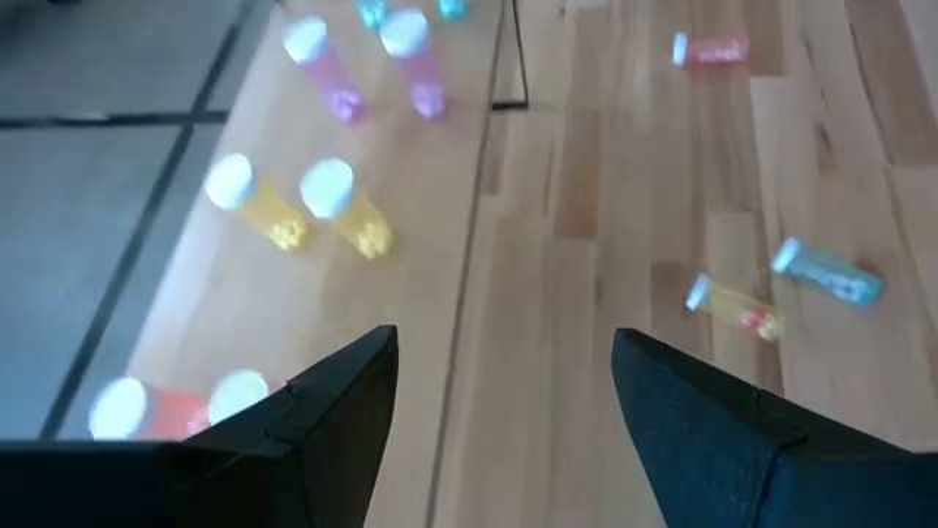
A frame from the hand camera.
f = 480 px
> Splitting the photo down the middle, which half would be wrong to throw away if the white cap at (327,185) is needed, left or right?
left
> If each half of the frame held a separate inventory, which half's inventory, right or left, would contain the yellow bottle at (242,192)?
left
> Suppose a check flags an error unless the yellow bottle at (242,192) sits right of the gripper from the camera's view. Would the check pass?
no
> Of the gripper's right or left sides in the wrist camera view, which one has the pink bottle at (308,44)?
left
